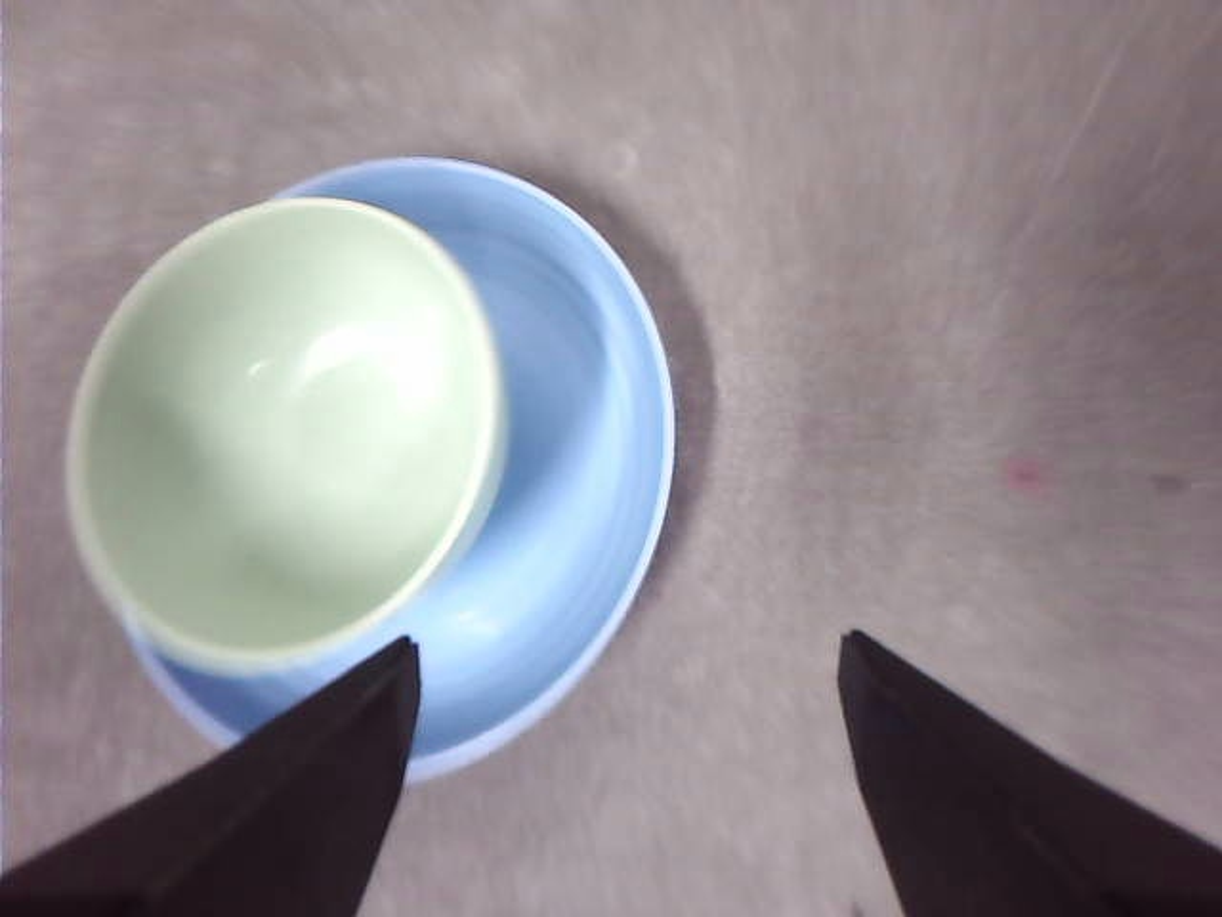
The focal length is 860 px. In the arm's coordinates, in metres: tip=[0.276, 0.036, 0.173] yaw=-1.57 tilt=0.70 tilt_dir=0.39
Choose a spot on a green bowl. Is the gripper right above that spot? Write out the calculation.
Green bowl: at (287, 438)
Spot straight below the gripper: (774, 681)
Offset right in the image ≈ -0.172 m
Offset up in the image ≈ 0.084 m
Image right, in the arm's axes = (cos(yaw), sin(yaw)) = (cos(-1.57), sin(-1.57)) = (0.001, -1.000)
Image up, in the arm's axes = (-sin(yaw), cos(yaw)) = (1.000, 0.001)
Move = offset right · image right + offset up · image up = -0.172 · (0.001, -1.000) + 0.084 · (1.000, 0.001) = (0.084, 0.172) m
New position = tip + move = (0.276, 0.036) + (0.084, 0.172) = (0.360, 0.208) m
Distance to move = √(0.084² + 0.172²) = 0.191 m
Lined up (within 0.02 m)? 0.191 ≥ 0.02, so no
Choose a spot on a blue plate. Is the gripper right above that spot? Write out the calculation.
Blue plate: at (516, 621)
Spot straight below the gripper: (774, 681)
Offset right in the image ≈ -0.081 m
Offset up in the image ≈ 0.018 m
Image right, in the arm's axes = (cos(yaw), sin(yaw)) = (cos(-1.57), sin(-1.57)) = (0.001, -1.000)
Image up, in the arm's axes = (-sin(yaw), cos(yaw)) = (1.000, 0.001)
Move = offset right · image right + offset up · image up = -0.081 · (0.001, -1.000) + 0.018 · (1.000, 0.001) = (0.018, 0.081) m
New position = tip + move = (0.276, 0.036) + (0.018, 0.081) = (0.294, 0.117) m
Distance to move = √(0.018² + 0.081²) = 0.083 m
Lined up (within 0.02 m)? 0.083 ≥ 0.02, so no
